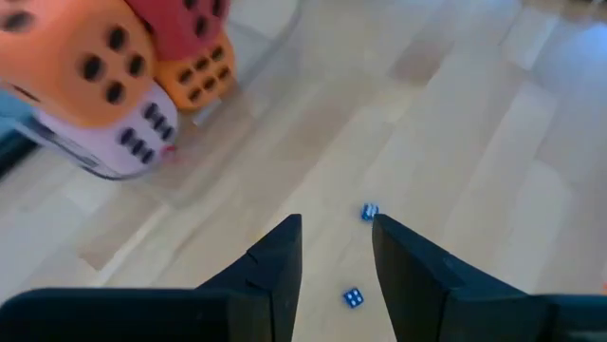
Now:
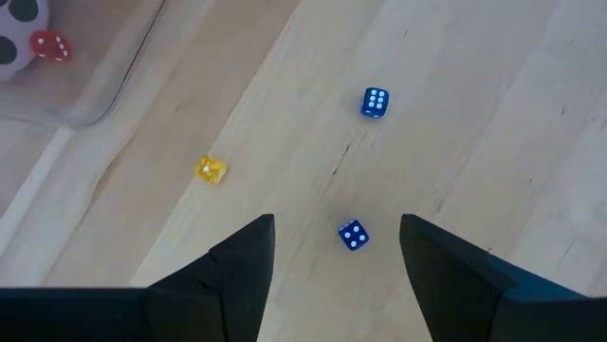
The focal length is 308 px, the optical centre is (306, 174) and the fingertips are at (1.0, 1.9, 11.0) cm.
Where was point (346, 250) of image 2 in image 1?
[349, 307]
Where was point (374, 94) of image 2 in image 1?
[369, 206]
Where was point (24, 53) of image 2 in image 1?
[158, 159]
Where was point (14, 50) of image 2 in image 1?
[155, 157]
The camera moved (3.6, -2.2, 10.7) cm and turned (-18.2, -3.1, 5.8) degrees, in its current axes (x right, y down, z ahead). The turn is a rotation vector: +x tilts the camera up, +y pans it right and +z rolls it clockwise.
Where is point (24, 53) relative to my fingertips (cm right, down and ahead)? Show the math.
In image 1: (158, 159)
Lens distortion: small
With the camera's turn undone = (158, 159) rotated by (18.2, 3.1, -5.8) degrees = (164, 73)
Disparity in x = 164 - 24 = 140 px
Pixels from centre = 164 - 306 = -142 px
Depth = (focal length * move right - pixels from centre * move ahead) / disparity = (308 * 3.6 - (-142) * 10.7) / 140 = (1108.8 - (-1519.4)) / 140 = 2628.2 / 140 = 18.8 cm
Right of the camera ~ -17.4 cm
Down from the camera ~ -7.4 cm
From the fingertips = (right, down, depth) - fingertips = (-17.4, -7.4, 18.8) - (1.0, 1.9, 11.0) = (-18.4, -9.3, 7.8) cm
Between the fingers? no
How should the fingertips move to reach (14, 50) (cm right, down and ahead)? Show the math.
In image 1: (155, 157)
Lens distortion: small
With the camera's turn undone = (155, 157) rotated by (18.2, 3.1, -5.8) degrees = (161, 71)
Disparity in x = 161 - 14 = 147 px
Pixels from centre = 161 - 306 = -145 px
Depth = (focal length * move right - pixels from centre * move ahead) / disparity = (308 * 3.6 - (-145) * 10.7) / 147 = (1108.8 - (-1551.5)) / 147 = 2660.3 / 147 = 18.1 cm
Right of the camera = (x - centre x) * depth / focal length = (14 - 306) * 18.1 / 308 = -17.2 cm
Down from the camera = (y - centre y) * depth / focal length = (50 - 174) * 18.1 / 308 = -7.3 cm
From the fingertips = (right, down, depth) - fingertips = (-17.2, -7.3, 18.1) - (1.0, 1.9, 11.0) = (-18.2, -9.2, 7.1) cm
Between the fingers? no
